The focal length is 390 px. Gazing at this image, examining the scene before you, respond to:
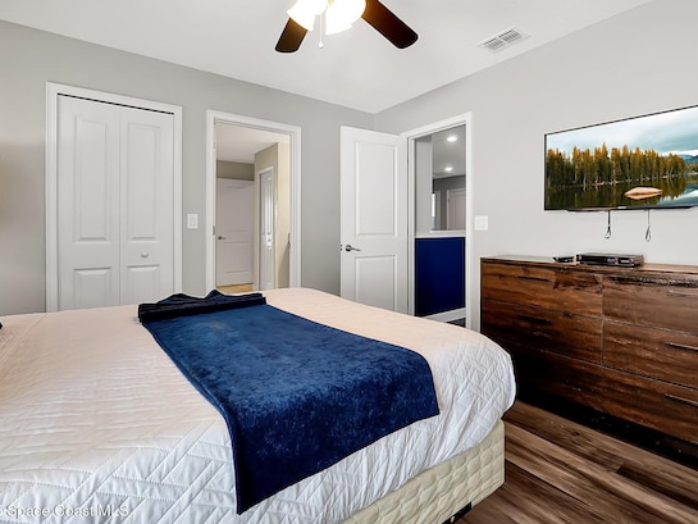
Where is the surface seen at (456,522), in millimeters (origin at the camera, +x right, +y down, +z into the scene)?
(430, 1035, 1544)

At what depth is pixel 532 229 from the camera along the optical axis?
2.96 meters

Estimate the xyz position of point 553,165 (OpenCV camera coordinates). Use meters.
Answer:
(1.48, -0.69, 2.76)

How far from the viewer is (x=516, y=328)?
2643mm

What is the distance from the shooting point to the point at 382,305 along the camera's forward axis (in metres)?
4.12

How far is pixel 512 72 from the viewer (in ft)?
10.0

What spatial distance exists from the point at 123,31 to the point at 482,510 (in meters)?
3.57

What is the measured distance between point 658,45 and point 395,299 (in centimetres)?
290

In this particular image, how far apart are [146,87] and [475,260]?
3.04 m

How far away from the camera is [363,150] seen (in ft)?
12.8

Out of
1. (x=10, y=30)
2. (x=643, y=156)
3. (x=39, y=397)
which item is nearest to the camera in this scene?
(x=39, y=397)

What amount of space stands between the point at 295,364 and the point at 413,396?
1.24 ft

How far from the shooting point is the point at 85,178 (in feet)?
9.77

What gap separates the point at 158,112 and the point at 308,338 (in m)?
2.67

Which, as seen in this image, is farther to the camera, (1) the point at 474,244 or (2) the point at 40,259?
(1) the point at 474,244

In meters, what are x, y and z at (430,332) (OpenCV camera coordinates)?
(0.33, 0.29, 1.58)

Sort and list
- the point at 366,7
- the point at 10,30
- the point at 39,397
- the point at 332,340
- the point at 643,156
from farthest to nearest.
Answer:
the point at 10,30, the point at 643,156, the point at 366,7, the point at 332,340, the point at 39,397

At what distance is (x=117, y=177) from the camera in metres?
3.09

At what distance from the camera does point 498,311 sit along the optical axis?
9.03 ft

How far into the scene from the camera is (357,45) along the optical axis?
2883 mm

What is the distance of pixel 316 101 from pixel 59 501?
12.8ft

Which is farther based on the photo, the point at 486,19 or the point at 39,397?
the point at 486,19

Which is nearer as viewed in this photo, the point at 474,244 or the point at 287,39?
the point at 287,39
